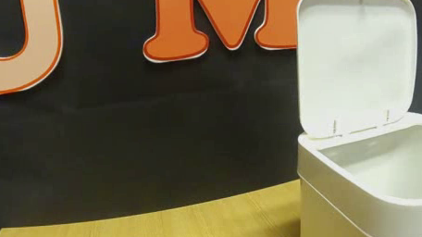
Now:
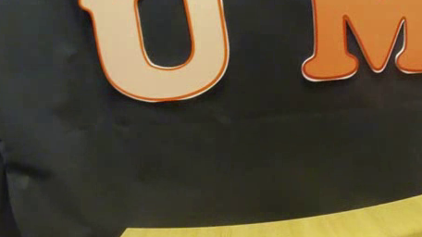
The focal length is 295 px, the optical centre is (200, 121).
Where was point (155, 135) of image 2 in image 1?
[1, 130]
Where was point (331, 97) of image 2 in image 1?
[182, 79]
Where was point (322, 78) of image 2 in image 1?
[167, 58]
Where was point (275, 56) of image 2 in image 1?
[117, 38]
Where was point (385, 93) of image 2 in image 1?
[245, 73]
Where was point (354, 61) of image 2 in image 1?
[204, 39]
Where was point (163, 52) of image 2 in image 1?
out of view
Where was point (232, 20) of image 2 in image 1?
[68, 3]
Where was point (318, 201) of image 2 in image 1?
[183, 190]
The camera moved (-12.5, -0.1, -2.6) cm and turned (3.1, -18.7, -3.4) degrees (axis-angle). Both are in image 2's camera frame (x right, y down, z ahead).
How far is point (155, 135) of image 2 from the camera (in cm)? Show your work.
Same point in image 1: (1, 130)
Lens distortion: too large to triangulate
Depth by eye ≈ 63.6 cm
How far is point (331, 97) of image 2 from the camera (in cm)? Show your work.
Same point in image 1: (182, 79)
Lens distortion: too large to triangulate
Depth by eye ≈ 56.7 cm
